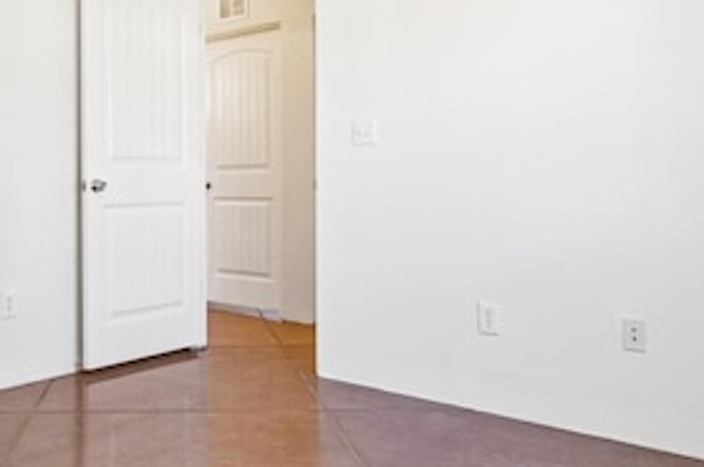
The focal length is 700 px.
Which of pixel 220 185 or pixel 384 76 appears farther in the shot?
pixel 220 185

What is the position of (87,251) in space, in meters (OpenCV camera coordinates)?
(-1.31, 0.09, 3.29)

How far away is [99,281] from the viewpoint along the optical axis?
335 centimetres

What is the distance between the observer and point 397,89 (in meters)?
3.32

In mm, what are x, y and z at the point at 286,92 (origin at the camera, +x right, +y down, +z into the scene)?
(-489, -1003, 4991)

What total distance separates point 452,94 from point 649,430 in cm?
148

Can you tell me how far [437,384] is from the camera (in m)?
3.28

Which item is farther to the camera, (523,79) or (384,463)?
(523,79)

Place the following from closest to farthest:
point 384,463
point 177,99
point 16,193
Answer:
point 384,463, point 16,193, point 177,99

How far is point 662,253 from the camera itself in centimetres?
285

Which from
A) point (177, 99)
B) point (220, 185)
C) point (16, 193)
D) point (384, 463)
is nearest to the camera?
point (384, 463)

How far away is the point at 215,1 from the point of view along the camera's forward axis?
5.24 metres

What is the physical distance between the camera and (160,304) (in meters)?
3.69

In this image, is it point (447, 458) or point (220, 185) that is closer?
point (447, 458)

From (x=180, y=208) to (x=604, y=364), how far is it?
2.12m

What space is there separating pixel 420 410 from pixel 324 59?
1.69 meters

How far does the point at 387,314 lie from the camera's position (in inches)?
133

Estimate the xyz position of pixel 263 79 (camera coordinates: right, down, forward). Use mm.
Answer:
(-666, -1129, 5116)

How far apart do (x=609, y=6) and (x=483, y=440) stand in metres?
1.68

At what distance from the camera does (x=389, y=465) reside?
2.50 m

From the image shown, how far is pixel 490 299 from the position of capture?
3162mm

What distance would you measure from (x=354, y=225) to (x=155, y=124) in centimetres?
119

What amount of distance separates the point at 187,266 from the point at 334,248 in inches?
35.3
